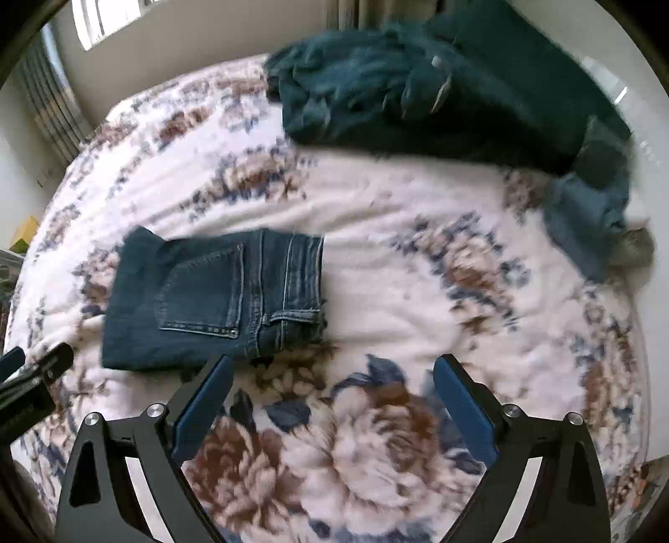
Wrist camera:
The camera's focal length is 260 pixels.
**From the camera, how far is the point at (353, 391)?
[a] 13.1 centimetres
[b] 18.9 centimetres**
b

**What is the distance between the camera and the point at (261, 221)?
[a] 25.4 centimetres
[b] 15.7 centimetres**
a

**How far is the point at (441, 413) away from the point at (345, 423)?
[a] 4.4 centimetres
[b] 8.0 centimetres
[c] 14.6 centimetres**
b

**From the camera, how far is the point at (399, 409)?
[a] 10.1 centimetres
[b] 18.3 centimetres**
b

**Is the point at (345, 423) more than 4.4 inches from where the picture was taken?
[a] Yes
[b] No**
a

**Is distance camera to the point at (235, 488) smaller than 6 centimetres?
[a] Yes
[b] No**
b

